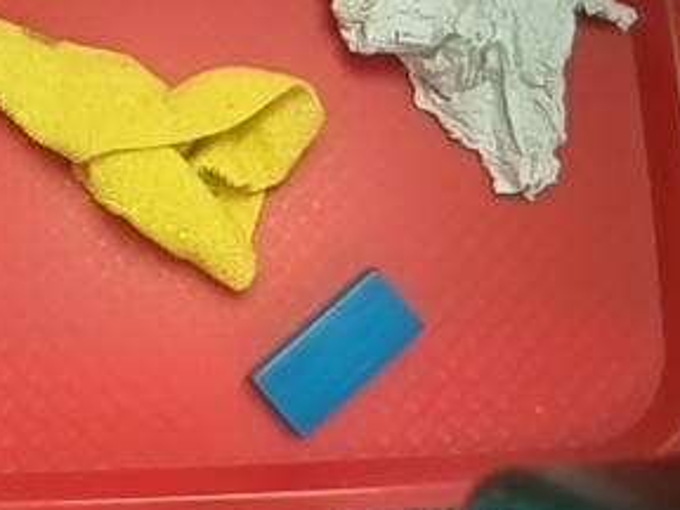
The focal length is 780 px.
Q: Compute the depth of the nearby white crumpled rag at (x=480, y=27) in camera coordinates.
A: The depth is 30.7 centimeters.
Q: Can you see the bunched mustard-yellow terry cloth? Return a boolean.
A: true
